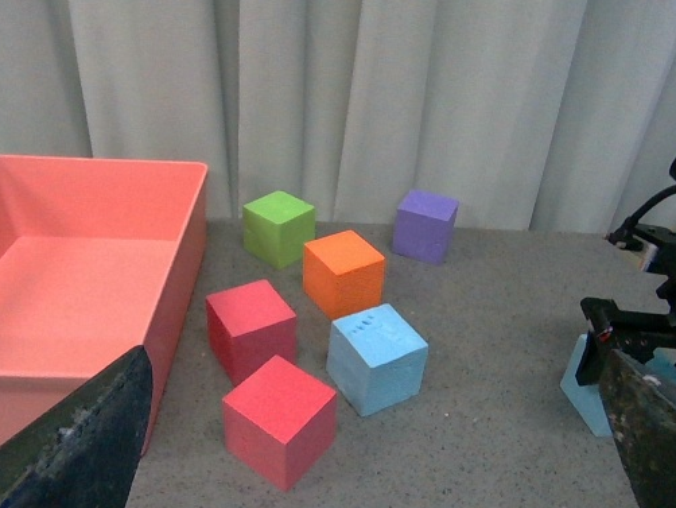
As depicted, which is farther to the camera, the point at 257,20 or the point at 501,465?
the point at 257,20

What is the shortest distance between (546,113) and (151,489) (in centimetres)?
58.0

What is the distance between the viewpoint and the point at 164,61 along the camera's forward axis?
2.006 feet

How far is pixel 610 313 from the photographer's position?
0.398 metres

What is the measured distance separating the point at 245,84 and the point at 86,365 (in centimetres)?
35.0

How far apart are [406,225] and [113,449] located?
0.575 meters

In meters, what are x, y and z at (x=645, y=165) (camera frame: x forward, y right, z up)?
(0.713, 0.402, 0.116)

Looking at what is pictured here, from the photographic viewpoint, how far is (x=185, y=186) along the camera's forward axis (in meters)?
0.616

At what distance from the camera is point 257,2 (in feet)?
1.871

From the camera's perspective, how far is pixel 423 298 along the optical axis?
0.597m

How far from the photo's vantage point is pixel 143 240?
25.59 inches

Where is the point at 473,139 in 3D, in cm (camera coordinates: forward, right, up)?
(67.6, 16.7, 14.2)

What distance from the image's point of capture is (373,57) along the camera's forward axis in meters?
0.613

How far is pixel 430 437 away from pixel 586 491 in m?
0.120

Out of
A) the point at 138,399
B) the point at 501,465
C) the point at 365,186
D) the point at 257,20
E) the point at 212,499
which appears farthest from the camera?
the point at 365,186

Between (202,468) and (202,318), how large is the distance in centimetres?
17.8

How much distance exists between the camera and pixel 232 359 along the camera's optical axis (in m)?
0.445

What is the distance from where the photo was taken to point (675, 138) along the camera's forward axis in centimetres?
69.5

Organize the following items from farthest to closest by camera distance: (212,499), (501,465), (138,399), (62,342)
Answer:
(62,342) > (501,465) > (212,499) > (138,399)

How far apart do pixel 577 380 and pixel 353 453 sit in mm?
205

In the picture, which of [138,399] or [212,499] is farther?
[212,499]

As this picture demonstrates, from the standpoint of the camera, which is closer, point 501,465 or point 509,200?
point 501,465

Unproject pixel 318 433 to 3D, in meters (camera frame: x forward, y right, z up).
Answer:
(0.386, -0.014, -0.130)
